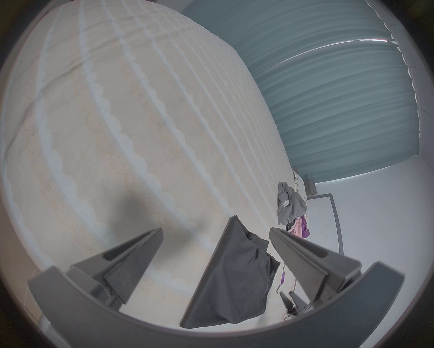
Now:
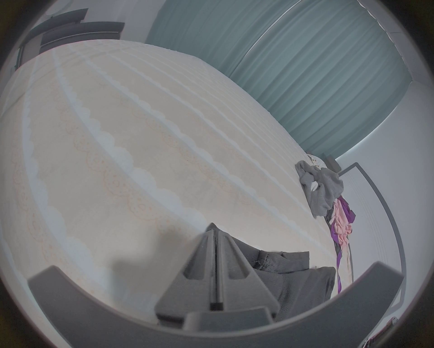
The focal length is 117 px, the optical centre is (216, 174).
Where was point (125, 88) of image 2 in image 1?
[199, 110]
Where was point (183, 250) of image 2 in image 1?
[227, 224]
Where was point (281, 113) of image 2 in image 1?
[286, 127]
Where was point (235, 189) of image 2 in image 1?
[245, 199]
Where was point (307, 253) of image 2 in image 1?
[268, 242]
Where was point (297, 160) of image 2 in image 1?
[281, 178]
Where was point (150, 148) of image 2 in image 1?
[218, 173]
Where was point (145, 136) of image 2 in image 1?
[216, 165]
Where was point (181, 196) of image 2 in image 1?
[228, 201]
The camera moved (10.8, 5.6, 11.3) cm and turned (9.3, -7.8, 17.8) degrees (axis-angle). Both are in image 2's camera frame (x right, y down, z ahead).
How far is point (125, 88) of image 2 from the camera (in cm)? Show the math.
In image 1: (199, 110)
Lens distortion: too large to triangulate
Estimated depth ≈ 13.1 cm
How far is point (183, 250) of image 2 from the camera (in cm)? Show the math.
In image 1: (227, 224)
Lens distortion: too large to triangulate
Estimated depth ≈ 8.0 cm
